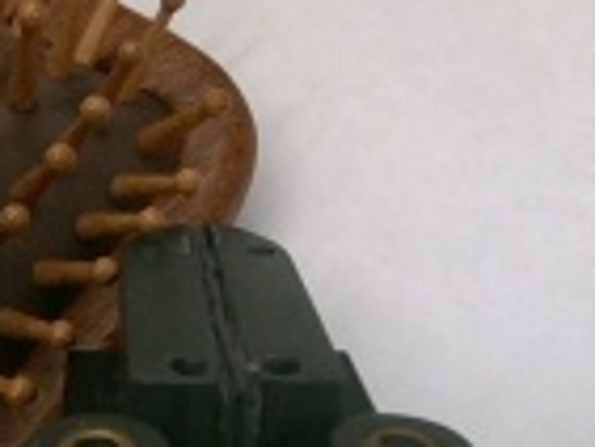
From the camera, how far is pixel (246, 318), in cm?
About 8.3 centimeters
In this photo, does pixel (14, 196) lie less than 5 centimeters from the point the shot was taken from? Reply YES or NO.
NO
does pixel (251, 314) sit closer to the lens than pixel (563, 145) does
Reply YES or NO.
YES
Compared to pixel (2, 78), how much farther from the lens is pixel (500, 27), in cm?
About 5.2 centimeters
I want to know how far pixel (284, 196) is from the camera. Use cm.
About 13.4 centimeters
